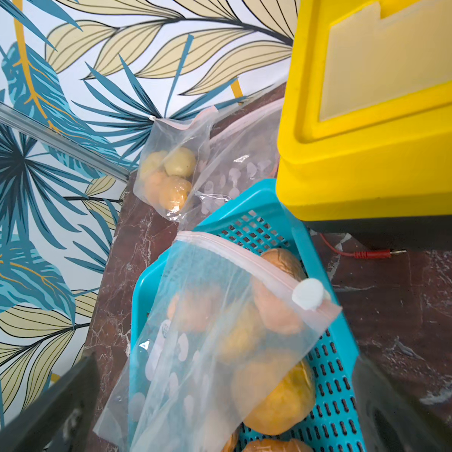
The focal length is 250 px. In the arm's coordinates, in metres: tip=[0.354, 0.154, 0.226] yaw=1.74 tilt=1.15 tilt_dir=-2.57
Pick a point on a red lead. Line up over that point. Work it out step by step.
Red lead: pixel (373, 254)
Where the gripper would land: (378, 377)
Offset right in the picture ~ 0.026 m
Offset up in the picture ~ 0.104 m
Picture right, in the arm's axes = (cos(yaw), sin(yaw)) = (cos(1.74), sin(1.74)) = (-0.168, 0.986)
Picture up, in the arm's axes = (-sin(yaw), cos(yaw)) = (-0.986, -0.168)
Move = offset right * picture right + offset up * picture up = 0.026 * (-0.168, 0.986) + 0.104 * (-0.986, -0.168) = (-0.107, 0.008) m
Target = tip + move = (0.354, 0.154) + (-0.107, 0.008) = (0.247, 0.162) m
Length of the move = sqrt((-0.107)**2 + 0.008**2) = 0.107 m
Lined up to begin with (within 0.02 m)? 0.107 >= 0.02, so no
